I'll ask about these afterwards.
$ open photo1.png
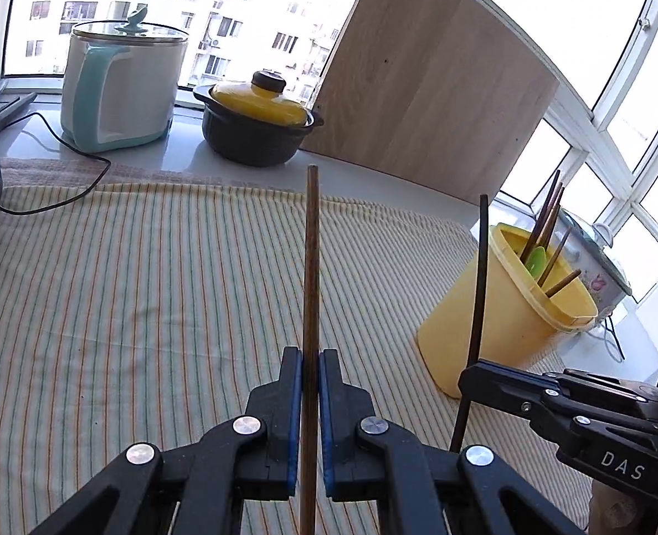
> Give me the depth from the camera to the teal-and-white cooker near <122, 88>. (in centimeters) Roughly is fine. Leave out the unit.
29
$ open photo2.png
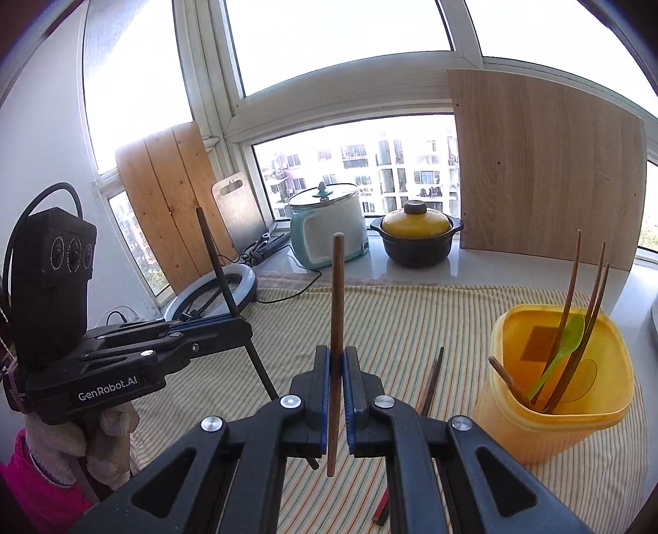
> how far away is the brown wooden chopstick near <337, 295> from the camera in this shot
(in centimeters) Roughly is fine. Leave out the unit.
11
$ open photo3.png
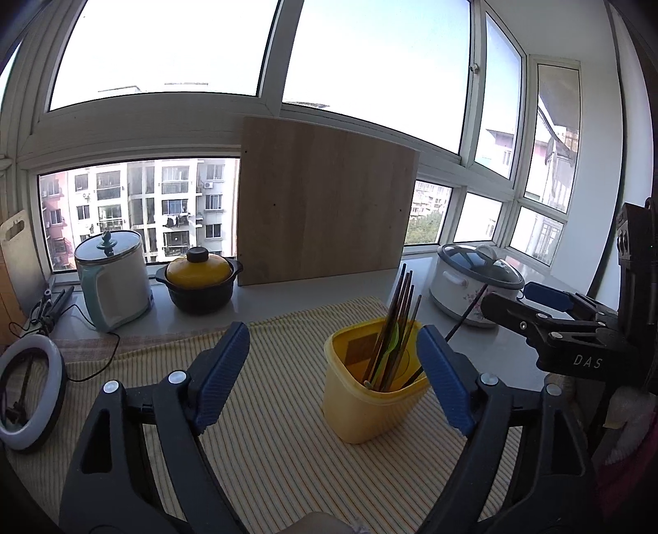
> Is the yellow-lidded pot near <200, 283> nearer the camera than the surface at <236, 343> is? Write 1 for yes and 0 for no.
0
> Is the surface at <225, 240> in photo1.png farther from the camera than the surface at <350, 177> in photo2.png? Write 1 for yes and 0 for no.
0
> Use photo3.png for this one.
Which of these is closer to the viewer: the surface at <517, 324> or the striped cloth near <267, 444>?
surface at <517, 324>
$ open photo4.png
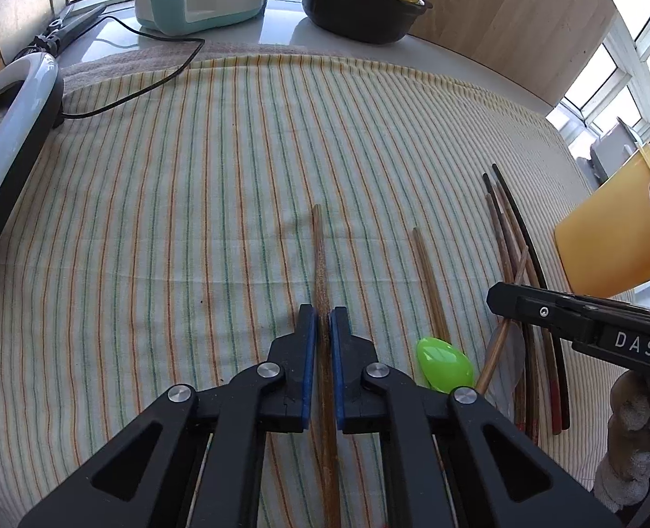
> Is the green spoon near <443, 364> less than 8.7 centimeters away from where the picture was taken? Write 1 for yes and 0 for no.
0
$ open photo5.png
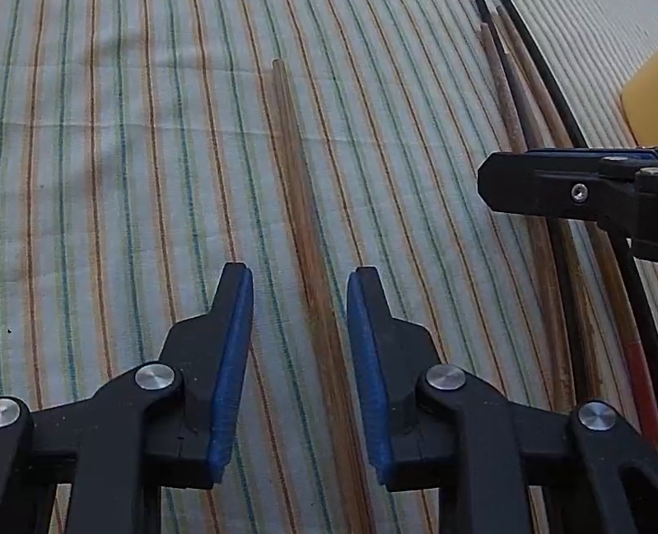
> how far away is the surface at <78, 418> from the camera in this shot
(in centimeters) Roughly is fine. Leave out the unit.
7
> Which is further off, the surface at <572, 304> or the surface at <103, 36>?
surface at <572, 304>
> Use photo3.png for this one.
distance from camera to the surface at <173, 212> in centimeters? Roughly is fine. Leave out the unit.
56
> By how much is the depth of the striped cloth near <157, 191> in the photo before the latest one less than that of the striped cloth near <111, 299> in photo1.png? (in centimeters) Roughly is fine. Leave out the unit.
9
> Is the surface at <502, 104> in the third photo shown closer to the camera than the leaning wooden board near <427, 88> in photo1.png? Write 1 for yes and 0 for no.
0
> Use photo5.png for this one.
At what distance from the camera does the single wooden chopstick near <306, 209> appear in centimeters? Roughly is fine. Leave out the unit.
15
